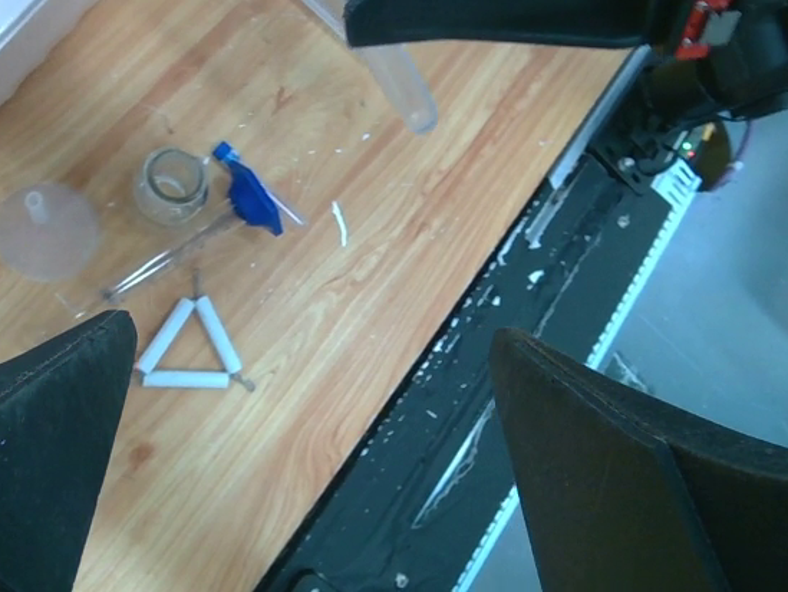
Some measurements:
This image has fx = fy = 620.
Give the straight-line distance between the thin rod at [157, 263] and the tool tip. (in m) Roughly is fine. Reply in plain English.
approx 0.28 m
